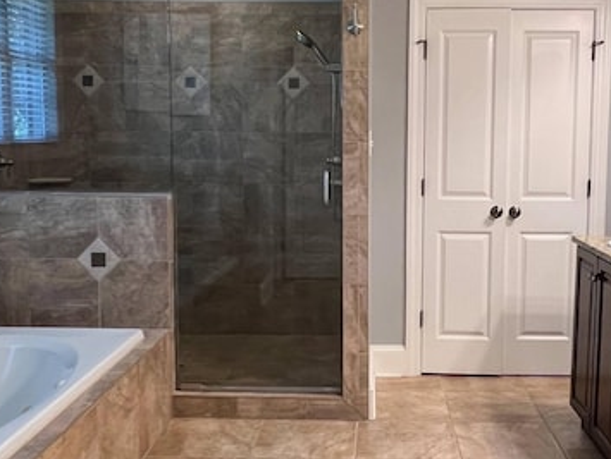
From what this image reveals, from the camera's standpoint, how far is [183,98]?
146 inches

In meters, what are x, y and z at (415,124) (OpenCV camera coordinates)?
(0.59, -0.56, 3.80)

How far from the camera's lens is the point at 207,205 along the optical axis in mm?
3727

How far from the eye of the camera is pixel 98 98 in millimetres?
3832

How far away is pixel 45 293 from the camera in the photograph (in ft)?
11.5

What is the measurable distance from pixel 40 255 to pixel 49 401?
1239 millimetres

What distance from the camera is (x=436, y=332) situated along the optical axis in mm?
3966

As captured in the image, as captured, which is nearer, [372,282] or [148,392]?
[148,392]

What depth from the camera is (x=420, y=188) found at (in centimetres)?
386

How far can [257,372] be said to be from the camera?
144 inches

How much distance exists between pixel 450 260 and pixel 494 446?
1.13 metres

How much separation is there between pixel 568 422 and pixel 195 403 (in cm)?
176

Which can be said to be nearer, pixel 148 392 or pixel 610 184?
pixel 148 392

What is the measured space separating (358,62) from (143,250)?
1332mm

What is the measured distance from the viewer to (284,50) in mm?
3707

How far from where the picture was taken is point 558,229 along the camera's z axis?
12.6 feet

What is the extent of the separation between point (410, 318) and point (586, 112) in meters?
1.47

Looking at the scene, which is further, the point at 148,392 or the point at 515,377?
the point at 515,377

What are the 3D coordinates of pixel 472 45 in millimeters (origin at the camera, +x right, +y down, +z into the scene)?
(889, -980, 3738)

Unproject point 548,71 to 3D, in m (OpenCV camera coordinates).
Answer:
(1.30, -0.85, 3.73)

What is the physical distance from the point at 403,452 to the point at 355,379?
454mm
